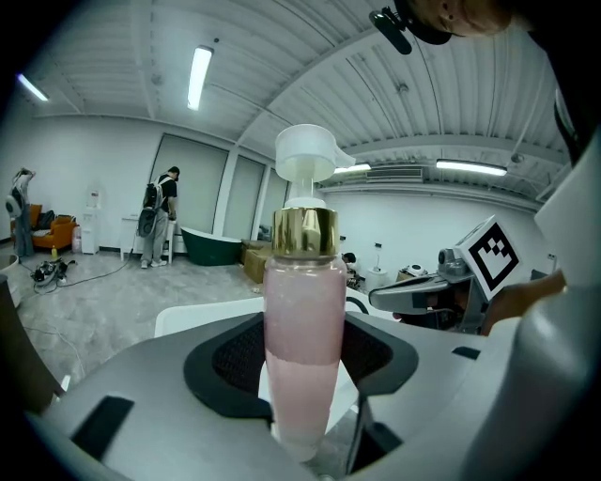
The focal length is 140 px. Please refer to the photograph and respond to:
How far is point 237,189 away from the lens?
3.182 meters

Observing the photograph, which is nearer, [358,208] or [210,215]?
[210,215]

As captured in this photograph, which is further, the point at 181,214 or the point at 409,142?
the point at 181,214

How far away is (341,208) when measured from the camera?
170.60 inches

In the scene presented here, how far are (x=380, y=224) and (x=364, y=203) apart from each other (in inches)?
29.95

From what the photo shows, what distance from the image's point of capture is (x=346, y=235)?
4.140 m

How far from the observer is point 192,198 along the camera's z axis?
261.2 cm

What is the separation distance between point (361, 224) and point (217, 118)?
4265mm

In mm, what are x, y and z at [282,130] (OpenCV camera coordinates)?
(-334, -2154, 2331)

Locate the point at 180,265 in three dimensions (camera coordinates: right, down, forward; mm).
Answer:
(-2204, 452, 2170)

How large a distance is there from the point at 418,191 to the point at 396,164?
0.948 meters

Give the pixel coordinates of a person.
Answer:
(161, 217)

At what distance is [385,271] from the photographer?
9.760 ft

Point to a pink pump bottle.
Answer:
(302, 339)

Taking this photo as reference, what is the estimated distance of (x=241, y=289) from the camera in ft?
6.516

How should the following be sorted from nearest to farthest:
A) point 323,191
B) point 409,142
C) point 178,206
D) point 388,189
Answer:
1. point 409,142
2. point 178,206
3. point 388,189
4. point 323,191

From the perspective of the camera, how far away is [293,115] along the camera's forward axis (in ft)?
6.224

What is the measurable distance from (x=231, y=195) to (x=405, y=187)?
159.28 inches

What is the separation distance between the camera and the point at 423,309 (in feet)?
0.419
